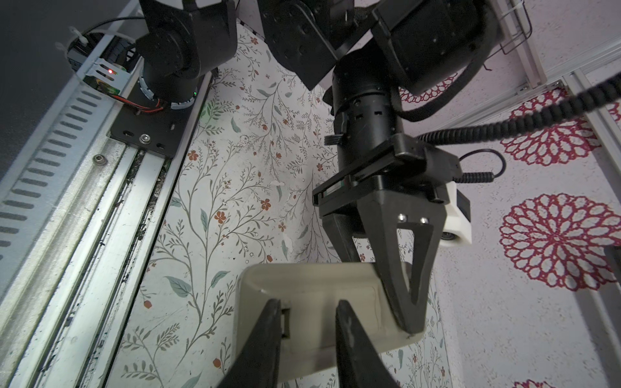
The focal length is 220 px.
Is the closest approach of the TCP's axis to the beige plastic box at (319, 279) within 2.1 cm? Yes.
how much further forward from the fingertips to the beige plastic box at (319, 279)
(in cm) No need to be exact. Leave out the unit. 2
